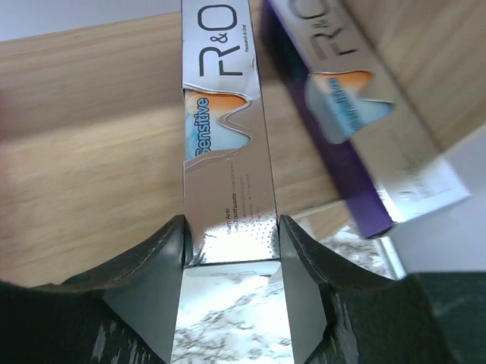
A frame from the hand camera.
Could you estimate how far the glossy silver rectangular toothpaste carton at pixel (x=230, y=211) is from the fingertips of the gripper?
about 1.0 centimeters
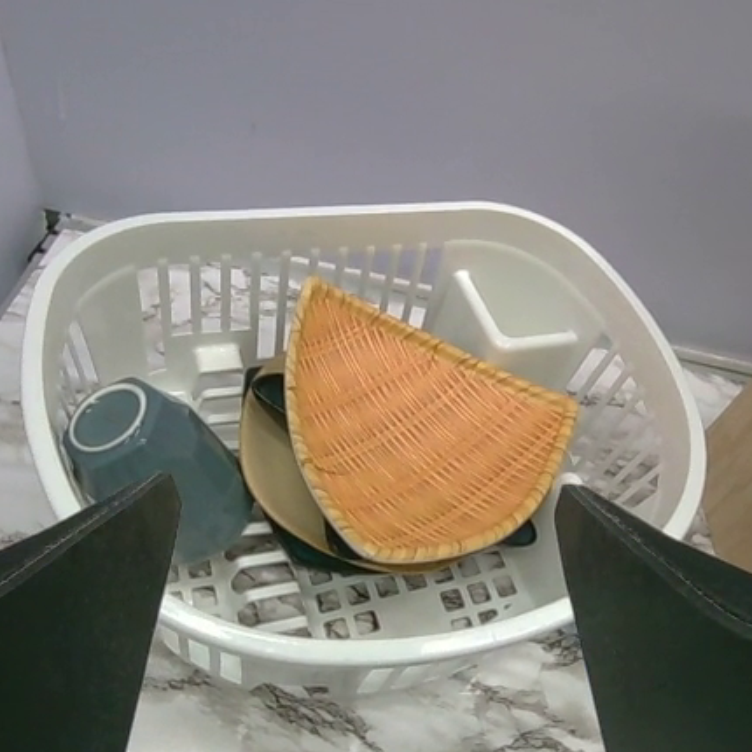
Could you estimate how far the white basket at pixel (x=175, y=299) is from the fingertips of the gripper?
about 41.4 centimeters
